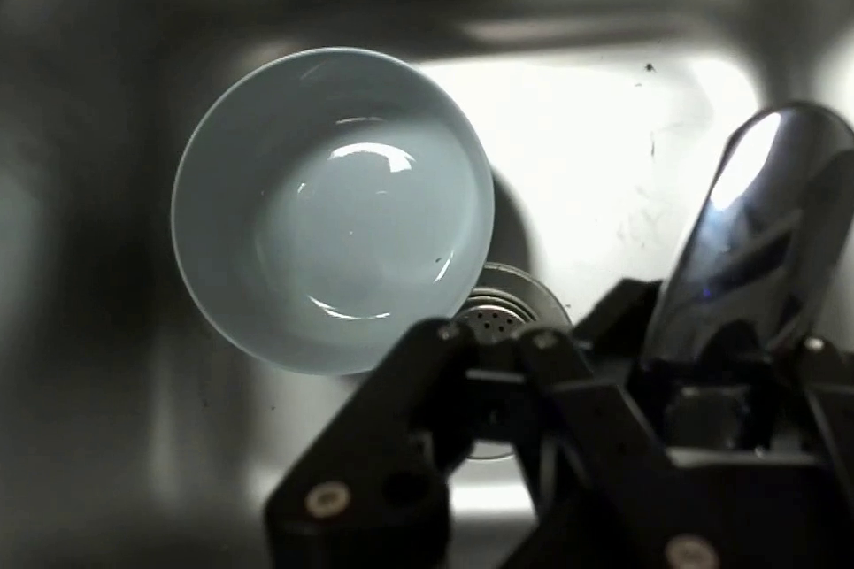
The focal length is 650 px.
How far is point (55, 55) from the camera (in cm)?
33.1
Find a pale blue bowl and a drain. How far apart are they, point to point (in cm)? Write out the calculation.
Pale blue bowl: pixel (333, 206), depth ≈ 42.1 cm
Drain: pixel (494, 317), depth ≈ 41.2 cm
Gap in the image plane ≈ 12.7 cm
Depth gap = 42.1 - 41.2 = 0.9 cm
Total distance = √(gap in the image plane² + depth gap²) = √(12.7² + 0.9²) = 12.7 cm
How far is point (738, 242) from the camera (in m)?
0.122
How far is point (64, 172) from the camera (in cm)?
33.8
